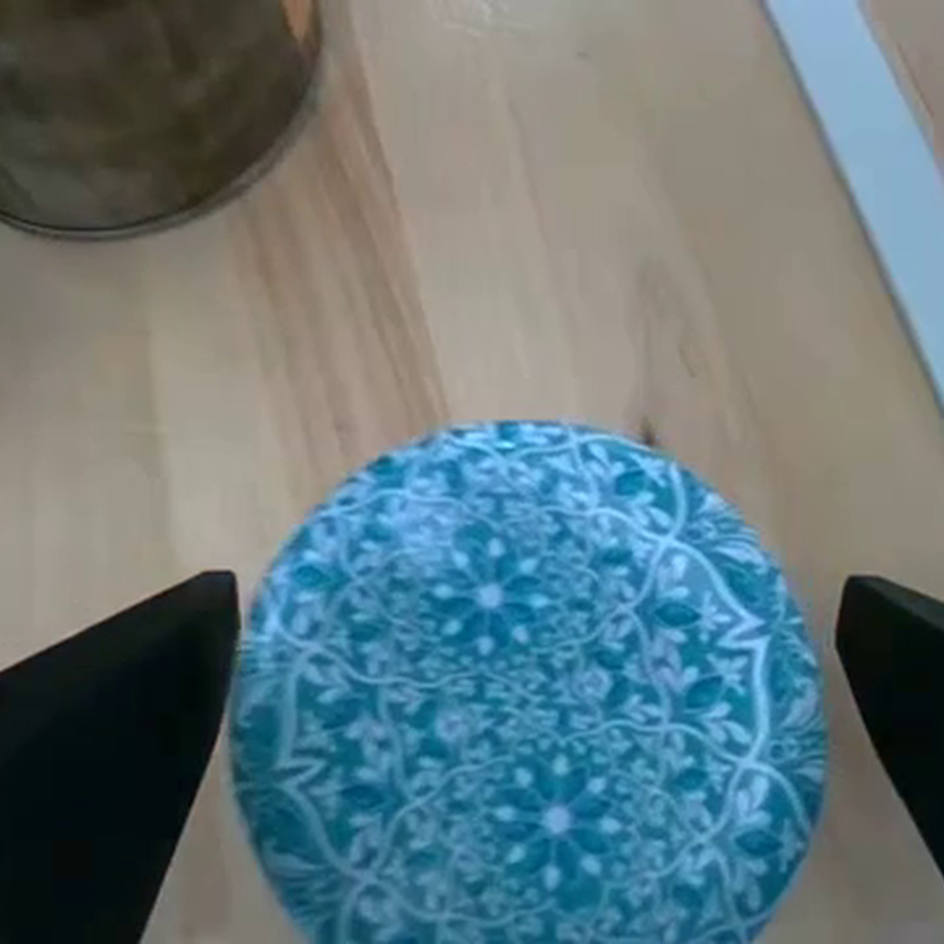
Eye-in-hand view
(1) Robot, how far are your fingertips from the blue patterned round disc (inches)?
Solution: around 1.2 in
